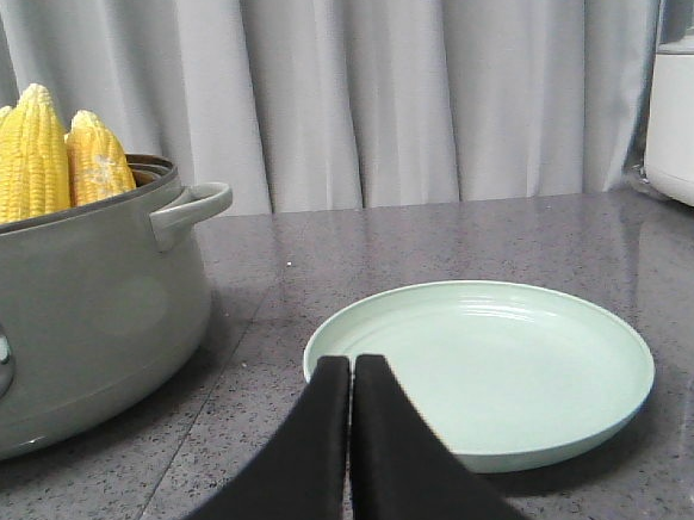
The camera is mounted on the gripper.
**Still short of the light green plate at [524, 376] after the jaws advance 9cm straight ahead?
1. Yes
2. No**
1. Yes

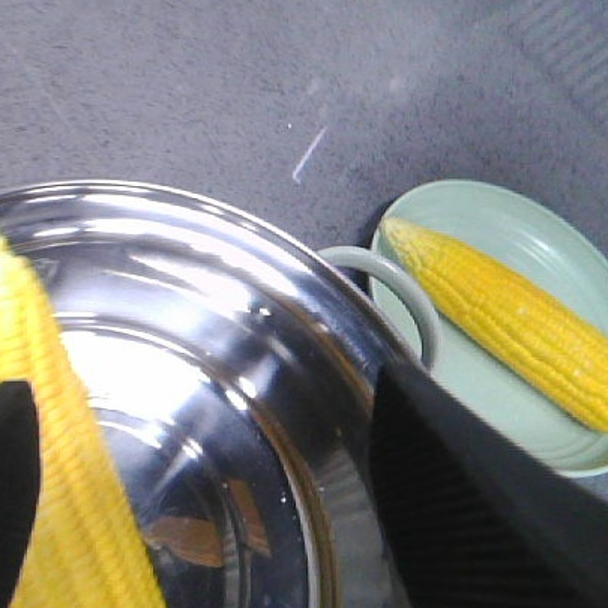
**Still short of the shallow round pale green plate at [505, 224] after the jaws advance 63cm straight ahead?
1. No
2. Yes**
1. No

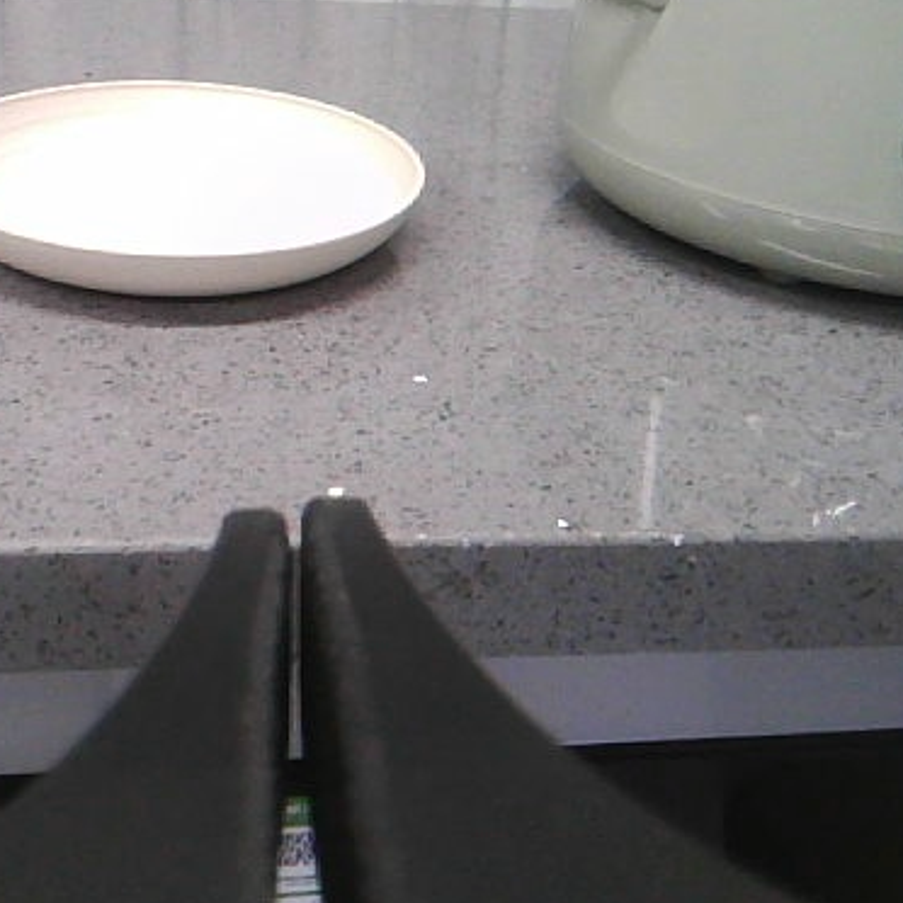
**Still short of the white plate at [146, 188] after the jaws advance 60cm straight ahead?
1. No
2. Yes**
1. No

